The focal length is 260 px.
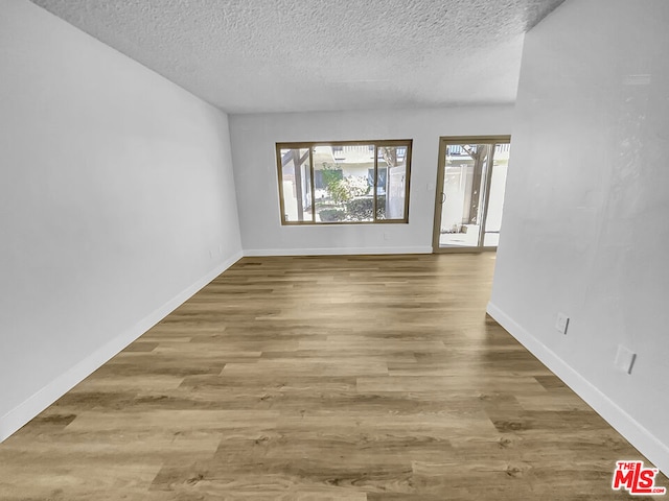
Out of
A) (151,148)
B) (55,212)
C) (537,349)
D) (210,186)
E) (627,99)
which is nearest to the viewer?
(627,99)

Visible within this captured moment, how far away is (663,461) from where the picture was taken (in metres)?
1.22

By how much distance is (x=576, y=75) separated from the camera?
1.65m

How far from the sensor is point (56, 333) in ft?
5.57

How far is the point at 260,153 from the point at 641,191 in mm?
4471

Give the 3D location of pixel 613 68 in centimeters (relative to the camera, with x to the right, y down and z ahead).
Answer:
(151, -99, 143)

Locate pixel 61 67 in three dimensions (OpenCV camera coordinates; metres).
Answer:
(-1.80, -1.21, 1.75)

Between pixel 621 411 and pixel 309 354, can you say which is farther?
pixel 309 354

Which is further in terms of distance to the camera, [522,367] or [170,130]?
[170,130]

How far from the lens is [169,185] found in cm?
289

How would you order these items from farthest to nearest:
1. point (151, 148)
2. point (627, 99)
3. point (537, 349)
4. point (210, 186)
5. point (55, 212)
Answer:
point (210, 186), point (151, 148), point (537, 349), point (55, 212), point (627, 99)

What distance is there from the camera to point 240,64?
8.12 feet

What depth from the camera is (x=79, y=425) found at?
1519 millimetres

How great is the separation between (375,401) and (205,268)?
296cm

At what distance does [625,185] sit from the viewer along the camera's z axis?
1390 millimetres

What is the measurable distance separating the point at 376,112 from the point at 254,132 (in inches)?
81.4

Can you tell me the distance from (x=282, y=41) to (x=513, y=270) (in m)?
2.69

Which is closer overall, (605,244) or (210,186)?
(605,244)

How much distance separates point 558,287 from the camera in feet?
5.99

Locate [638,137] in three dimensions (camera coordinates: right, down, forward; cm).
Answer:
(152, -57, 133)

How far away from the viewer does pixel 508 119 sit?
4301mm

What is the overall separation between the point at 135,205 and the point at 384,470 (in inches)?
108

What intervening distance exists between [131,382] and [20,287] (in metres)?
0.87
